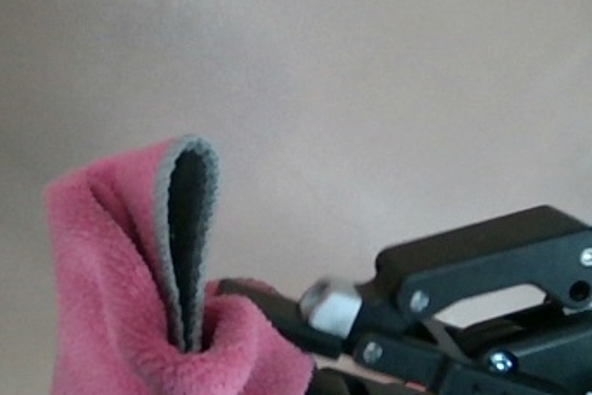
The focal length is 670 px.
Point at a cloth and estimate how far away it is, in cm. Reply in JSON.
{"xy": [153, 333], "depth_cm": 14.1}
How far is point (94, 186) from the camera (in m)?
0.177
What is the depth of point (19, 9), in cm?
39.8
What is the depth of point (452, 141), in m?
0.679
